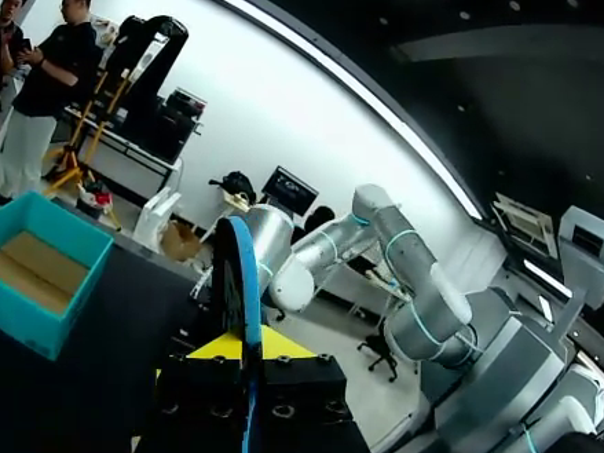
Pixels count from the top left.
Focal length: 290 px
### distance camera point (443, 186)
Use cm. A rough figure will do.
around 408 cm

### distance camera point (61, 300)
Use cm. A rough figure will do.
around 50 cm

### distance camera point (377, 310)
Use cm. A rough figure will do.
around 459 cm

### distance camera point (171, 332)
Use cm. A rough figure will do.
around 72 cm

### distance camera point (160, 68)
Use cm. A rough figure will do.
around 181 cm

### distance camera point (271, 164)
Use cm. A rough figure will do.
around 321 cm

